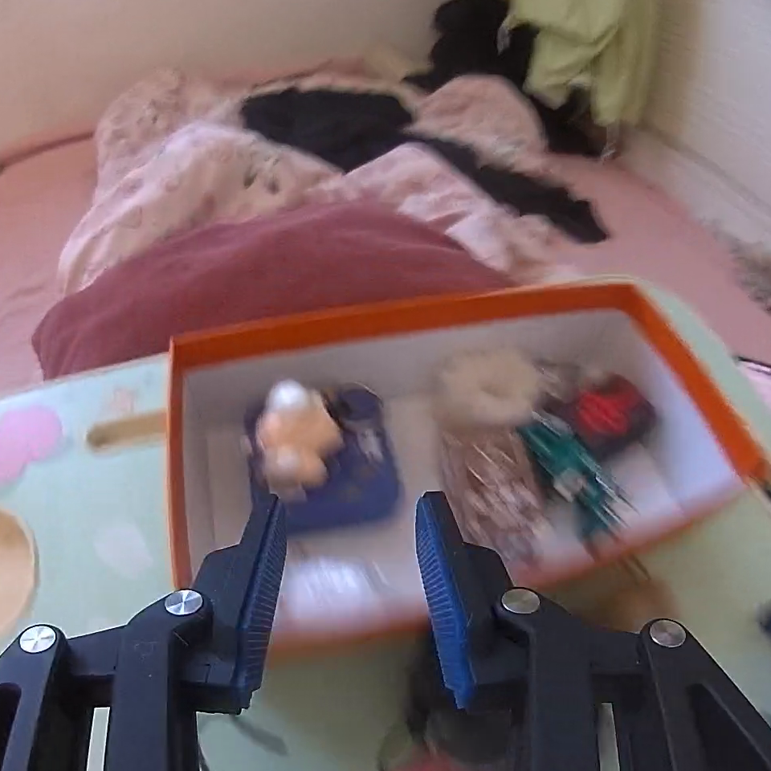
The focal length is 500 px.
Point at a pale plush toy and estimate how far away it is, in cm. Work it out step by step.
Pixel: (299, 434)
Opposite edges: (285, 380), (310, 488)
Span in pixels = √((310 − 285)² + (488 − 380)²) = 111 px
Actual span ≈ 4.4 cm
Distance = focal length × actual span ÷ span in pixels = 500 × 4.4 ÷ 111 = 19.8 cm
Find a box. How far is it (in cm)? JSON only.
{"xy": [701, 456], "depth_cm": 19.8}
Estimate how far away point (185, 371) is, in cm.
20.7
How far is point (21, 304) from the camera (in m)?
0.60
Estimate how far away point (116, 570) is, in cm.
19.8
